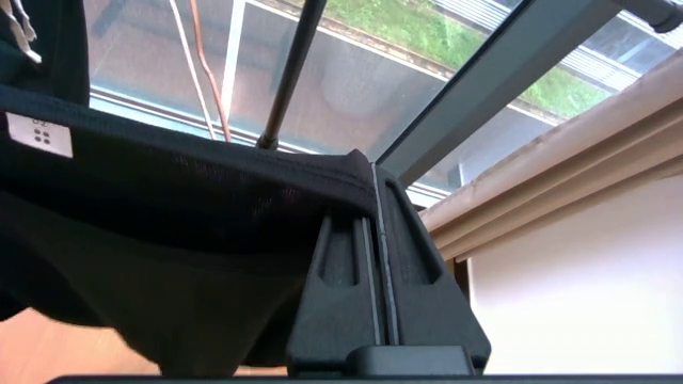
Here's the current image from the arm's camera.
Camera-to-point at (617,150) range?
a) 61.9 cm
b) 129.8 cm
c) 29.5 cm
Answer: a) 61.9 cm
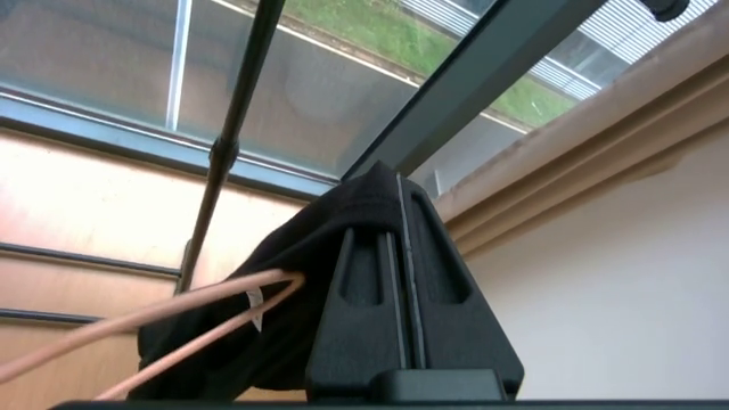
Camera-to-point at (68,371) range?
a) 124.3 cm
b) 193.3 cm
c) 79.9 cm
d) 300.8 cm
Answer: c) 79.9 cm
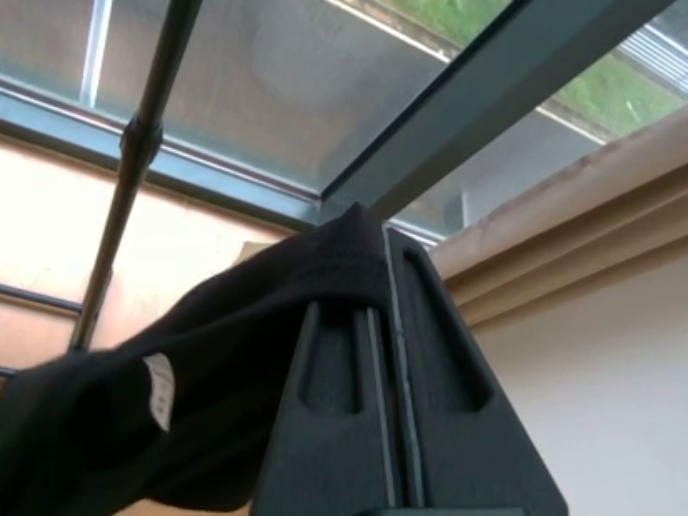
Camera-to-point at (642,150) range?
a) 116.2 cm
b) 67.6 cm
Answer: b) 67.6 cm
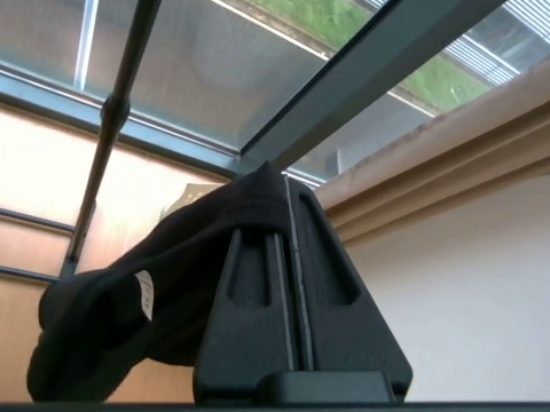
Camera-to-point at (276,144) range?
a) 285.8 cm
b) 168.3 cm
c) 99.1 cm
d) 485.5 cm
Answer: c) 99.1 cm
